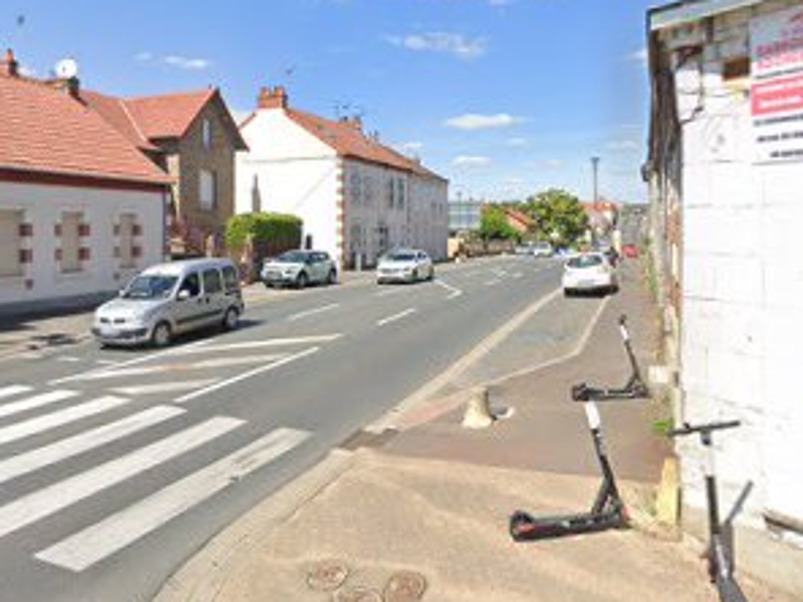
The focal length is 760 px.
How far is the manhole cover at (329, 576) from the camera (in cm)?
529.1
